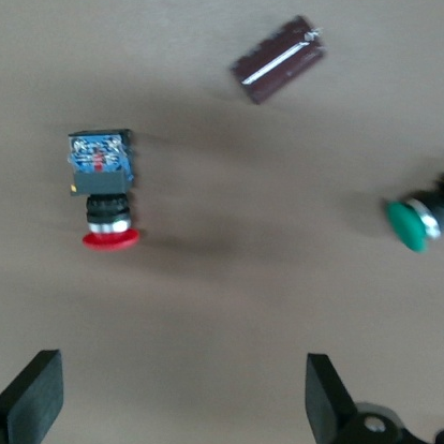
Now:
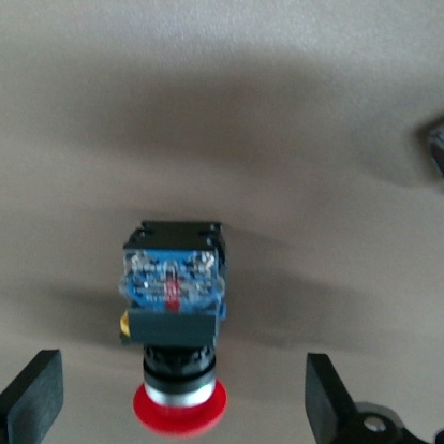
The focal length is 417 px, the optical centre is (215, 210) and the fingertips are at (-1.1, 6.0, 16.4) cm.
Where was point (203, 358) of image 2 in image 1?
[119, 204]
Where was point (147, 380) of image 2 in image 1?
[89, 220]
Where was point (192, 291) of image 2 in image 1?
[108, 158]
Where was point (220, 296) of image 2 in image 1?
[125, 162]
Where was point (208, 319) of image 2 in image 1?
[118, 174]
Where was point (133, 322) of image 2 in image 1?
[77, 180]
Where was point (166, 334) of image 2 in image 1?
[96, 185]
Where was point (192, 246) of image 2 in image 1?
[107, 133]
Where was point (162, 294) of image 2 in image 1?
[92, 161]
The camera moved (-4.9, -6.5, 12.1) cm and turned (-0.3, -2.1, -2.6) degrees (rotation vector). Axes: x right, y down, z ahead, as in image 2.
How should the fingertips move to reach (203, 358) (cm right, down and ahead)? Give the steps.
Same point in image 1: (119, 204)
Lens distortion: small
With the camera's turn undone = (119, 204) rotated by (0.3, 2.1, 2.6) degrees = (135, 198)
Parallax in y = 198 - 358 = -160 px
Pixels from centre = 198 - 210 = -12 px
Depth = (focal length · move down - pixels from centre · move ahead) / parallax = (417 · (-6.5) - (-12) · 12.1) / (-160) = (-2710.5 - (-145.2)) / (-160) = -2565.3 / (-160) = 16.0 cm
Right of the camera = (x - centre x) · depth / focal length = (203 - 215) · 16.0 / 417 = -0.5 cm
Down from the camera = (y - centre y) · depth / focal length = (358 - 210) · 16.0 / 417 = 5.7 cm
Offset = (right, down, depth) - fingertips = (-0.5, 5.7, 16.0) - (-1.1, 6.0, 16.4) = (0.6, -0.3, -0.4) cm
Between the fingers? yes
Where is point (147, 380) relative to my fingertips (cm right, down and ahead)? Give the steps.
Same point in image 1: (89, 220)
Lens distortion: small
With the camera's turn undone = (89, 220) rotated by (0.3, 2.1, 2.6) degrees = (105, 212)
Parallax in y = 212 - 380 = -168 px
Pixels from centre = 212 - 210 = 2 px
Depth = (focal length · move down - pixels from centre · move ahead) / parallax = (417 · (-6.5) - 2 · 12.1) / (-168) = (-2710.5 - 24.2) / (-168) = -2734.7 / (-168) = 16.3 cm
Right of the camera = (x - centre x) · depth / focal length = (147 - 215) · 16.3 / 417 = -2.7 cm
Down from the camera = (y - centre y) · depth / focal length = (380 - 210) · 16.3 / 417 = 6.6 cm
Offset = (right, down, depth) - fingertips = (-2.7, 6.6, 16.3) - (-1.1, 6.0, 16.4) = (-1.6, 0.6, -0.1) cm
Between the fingers? yes
